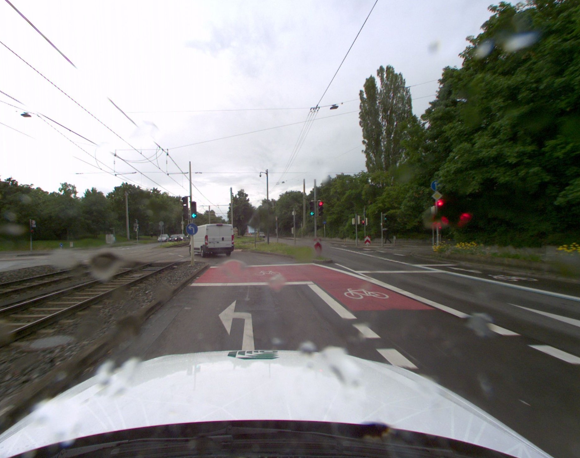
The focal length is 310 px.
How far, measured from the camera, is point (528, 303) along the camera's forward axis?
7087 mm

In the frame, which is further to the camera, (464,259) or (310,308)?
(464,259)

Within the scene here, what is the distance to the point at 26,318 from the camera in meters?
6.00

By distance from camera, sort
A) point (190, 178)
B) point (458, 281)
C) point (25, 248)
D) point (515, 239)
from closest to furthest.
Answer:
1. point (458, 281)
2. point (190, 178)
3. point (515, 239)
4. point (25, 248)

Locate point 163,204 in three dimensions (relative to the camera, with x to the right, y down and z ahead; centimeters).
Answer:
(-3012, -575, 6824)

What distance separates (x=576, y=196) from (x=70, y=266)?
2176 cm

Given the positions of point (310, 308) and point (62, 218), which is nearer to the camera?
point (310, 308)

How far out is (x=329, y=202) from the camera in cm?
4785

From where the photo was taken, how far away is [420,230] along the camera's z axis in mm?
40266

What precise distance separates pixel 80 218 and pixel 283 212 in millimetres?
43155

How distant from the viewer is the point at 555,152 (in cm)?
1307

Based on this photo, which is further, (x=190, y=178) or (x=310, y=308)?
(x=190, y=178)

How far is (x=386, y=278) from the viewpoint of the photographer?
10.5 metres

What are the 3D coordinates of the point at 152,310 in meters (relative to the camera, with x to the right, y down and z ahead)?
(-2.71, 1.58, 5.61)

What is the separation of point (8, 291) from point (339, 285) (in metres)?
11.0

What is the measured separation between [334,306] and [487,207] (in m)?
15.8

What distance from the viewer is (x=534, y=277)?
10931 millimetres

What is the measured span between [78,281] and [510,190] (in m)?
21.1

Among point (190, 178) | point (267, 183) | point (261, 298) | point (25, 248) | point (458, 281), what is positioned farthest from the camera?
point (25, 248)

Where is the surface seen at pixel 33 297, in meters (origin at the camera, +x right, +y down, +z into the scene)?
(-7.38, 1.95, 7.77)

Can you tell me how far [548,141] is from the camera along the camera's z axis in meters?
13.1

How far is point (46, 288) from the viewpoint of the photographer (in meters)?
9.27

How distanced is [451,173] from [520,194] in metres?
2.71
